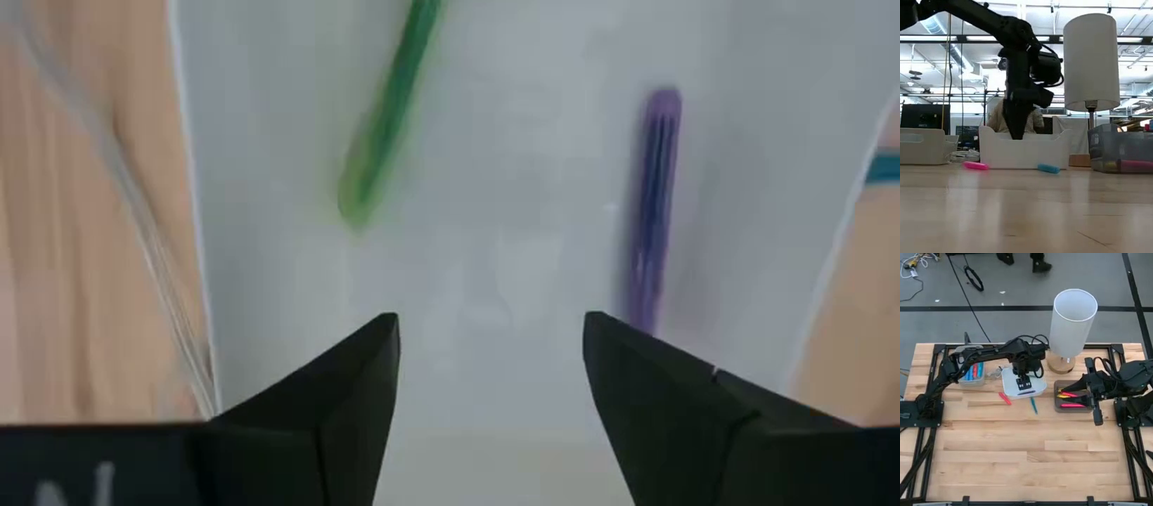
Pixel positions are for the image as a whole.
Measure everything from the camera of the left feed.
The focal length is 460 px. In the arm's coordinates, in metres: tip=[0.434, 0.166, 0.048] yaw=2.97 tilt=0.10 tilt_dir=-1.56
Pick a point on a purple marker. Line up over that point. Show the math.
Purple marker: at (650, 204)
Where the gripper would land: (485, 274)
Gap right in the picture ~ 0.054 m
Gap up in the picture ~ 0.026 m
Picture right, in the arm's axes = (cos(yaw), sin(yaw)) = (cos(2.97), sin(2.97)) = (-0.985, 0.171)
Picture up, in the arm's axes = (-sin(yaw), cos(yaw)) = (-0.171, -0.985)
Move = gap right * picture right + gap up * picture up = 0.054 * (-0.985, 0.171) + 0.026 * (-0.171, -0.985) = (-0.058, -0.016) m
Goal = tip + move = (0.434, 0.166) + (-0.058, -0.016) = (0.376, 0.150) m
Length of the move = sqrt((-0.058)**2 + (-0.016)**2) = 0.060 m
Lined up before the move (within 0.02 m)? 0.060 >= 0.02, so no
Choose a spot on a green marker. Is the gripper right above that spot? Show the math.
Green marker: at (382, 120)
Where the gripper would land: (485, 274)
Gap right in the picture ~ -0.034 m
Gap up in the picture ~ 0.053 m
Picture right, in the arm's axes = (cos(yaw), sin(yaw)) = (cos(2.97), sin(2.97)) = (-0.985, 0.171)
Picture up, in the arm's axes = (-sin(yaw), cos(yaw)) = (-0.171, -0.985)
Move = gap right * picture right + gap up * picture up = -0.034 * (-0.985, 0.171) + 0.053 * (-0.171, -0.985) = (0.024, -0.058) m
Goal = tip + move = (0.434, 0.166) + (0.024, -0.058) = (0.458, 0.108) m
Length of the move = sqrt(0.024**2 + (-0.058)**2) = 0.063 m
Lined up (within 0.02 m)? 0.063 >= 0.02, so no
